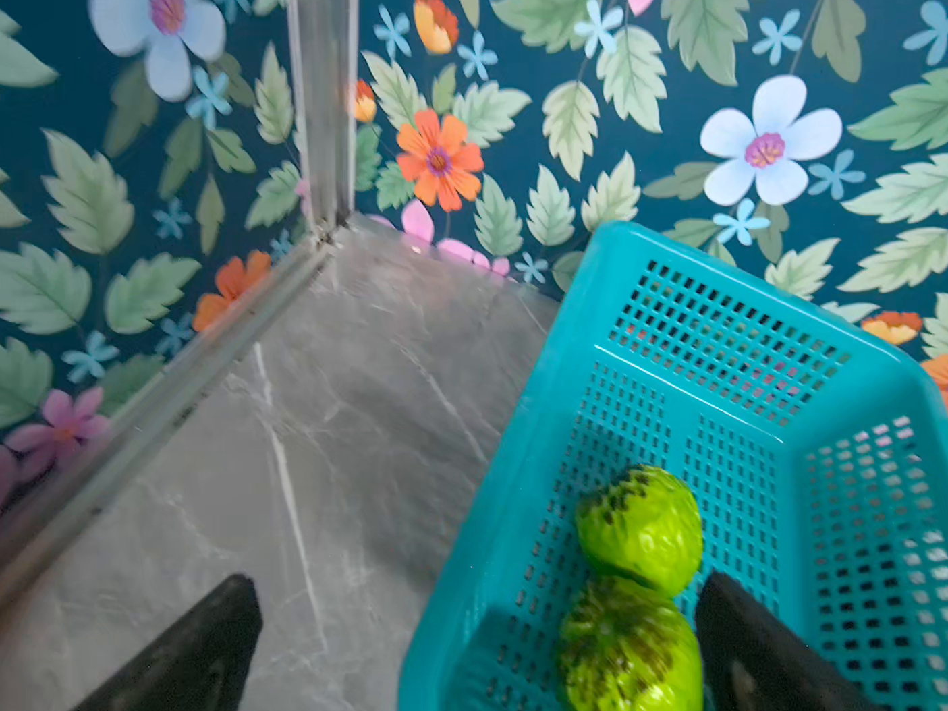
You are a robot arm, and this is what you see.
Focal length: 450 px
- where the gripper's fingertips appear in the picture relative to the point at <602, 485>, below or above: below
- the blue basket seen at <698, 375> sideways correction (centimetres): 19 to the right
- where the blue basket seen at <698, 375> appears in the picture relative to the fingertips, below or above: above
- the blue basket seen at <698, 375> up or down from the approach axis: down
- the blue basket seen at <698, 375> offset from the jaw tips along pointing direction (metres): 0.28
